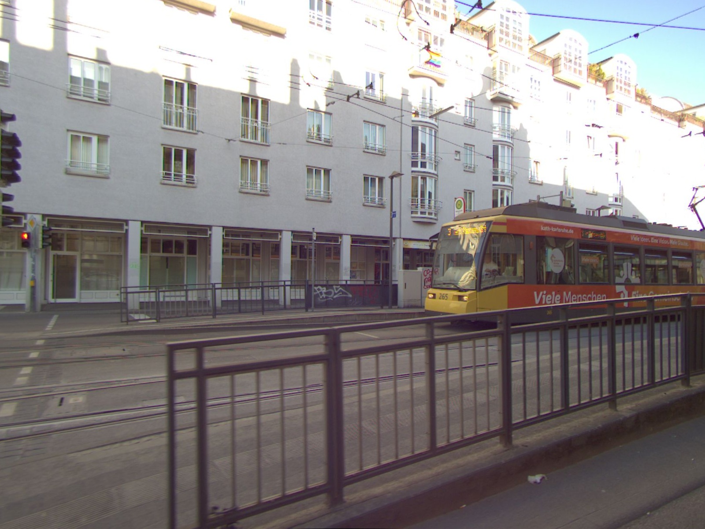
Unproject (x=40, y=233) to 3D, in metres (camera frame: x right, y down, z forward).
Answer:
(-11.53, -1.09, 15.92)

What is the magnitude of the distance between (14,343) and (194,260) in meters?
11.1

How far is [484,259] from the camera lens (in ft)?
37.2

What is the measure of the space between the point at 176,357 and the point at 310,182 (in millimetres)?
14536

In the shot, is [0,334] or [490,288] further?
[0,334]

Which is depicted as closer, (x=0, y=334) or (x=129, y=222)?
(x=0, y=334)

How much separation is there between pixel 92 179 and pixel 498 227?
15097 millimetres

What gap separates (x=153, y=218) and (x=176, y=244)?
11.4 feet

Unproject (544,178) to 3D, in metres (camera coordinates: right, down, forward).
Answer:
(13.70, -5.91, 31.10)

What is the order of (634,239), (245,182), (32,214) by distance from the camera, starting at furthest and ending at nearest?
(245,182), (32,214), (634,239)

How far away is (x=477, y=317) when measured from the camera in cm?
1102

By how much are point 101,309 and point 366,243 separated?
14.5 meters

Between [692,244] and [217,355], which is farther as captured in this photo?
[692,244]

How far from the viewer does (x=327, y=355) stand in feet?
27.7

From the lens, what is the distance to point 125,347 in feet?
30.5

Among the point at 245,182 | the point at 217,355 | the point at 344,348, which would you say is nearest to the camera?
the point at 217,355

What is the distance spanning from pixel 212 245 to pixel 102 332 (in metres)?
6.79

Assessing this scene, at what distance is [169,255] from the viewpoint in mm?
20874

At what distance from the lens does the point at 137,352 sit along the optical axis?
880cm

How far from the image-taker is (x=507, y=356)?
10.2 ft

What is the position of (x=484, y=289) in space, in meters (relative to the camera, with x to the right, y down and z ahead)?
(3.38, 0.61, 11.14)

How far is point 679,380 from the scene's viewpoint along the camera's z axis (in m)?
4.56

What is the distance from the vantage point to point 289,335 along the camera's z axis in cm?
1100
